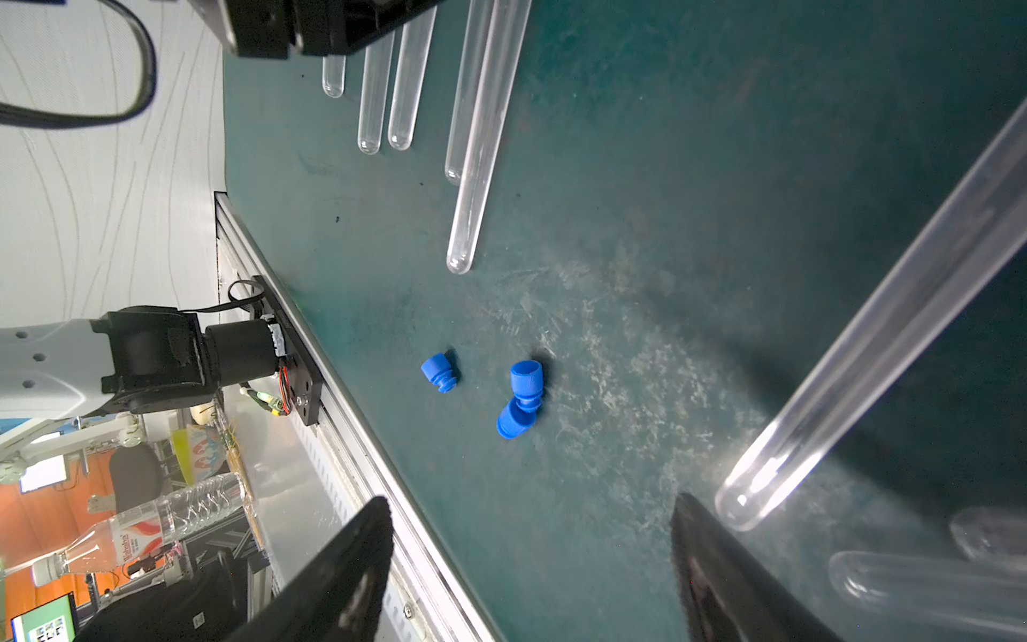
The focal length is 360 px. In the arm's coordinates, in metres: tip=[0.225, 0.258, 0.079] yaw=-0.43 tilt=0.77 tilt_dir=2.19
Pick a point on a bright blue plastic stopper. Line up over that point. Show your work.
Bright blue plastic stopper: at (526, 373)
Spot straight below the gripper: (639, 429)
Error right in the image: about -0.049 m
Error up in the image: about 0.016 m
Image right, in the arm's axes = (cos(yaw), sin(yaw)) = (cos(-0.43), sin(-0.43)) = (0.909, -0.417)
Image up, in the arm's axes = (-sin(yaw), cos(yaw)) = (0.417, 0.909)
Move = error right * image right + error up * image up = -0.049 * (0.909, -0.417) + 0.016 * (0.417, 0.909) = (-0.038, 0.035) m
Target = tip + move = (0.225, 0.258) + (-0.038, 0.035) = (0.187, 0.293) m
Distance to move = sqrt((-0.038)^2 + 0.035^2) = 0.052 m
Lined up already (within 0.02 m)? 0.052 >= 0.02, so no
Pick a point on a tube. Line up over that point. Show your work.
Tube: at (508, 23)
Spot straight below the gripper: (639, 429)
Error right in the image: about -0.065 m
Error up in the image: about 0.166 m
Image right, in the arm's axes = (cos(yaw), sin(yaw)) = (cos(-0.43), sin(-0.43)) = (0.909, -0.417)
Image up, in the arm's axes = (-sin(yaw), cos(yaw)) = (0.417, 0.909)
Move = error right * image right + error up * image up = -0.065 * (0.909, -0.417) + 0.166 * (0.417, 0.909) = (0.010, 0.178) m
Target = tip + move = (0.225, 0.258) + (0.010, 0.178) = (0.235, 0.436) m
Distance to move = sqrt(0.010^2 + 0.178^2) = 0.178 m
Lined up already (within 0.02 m)? 0.178 >= 0.02, so no
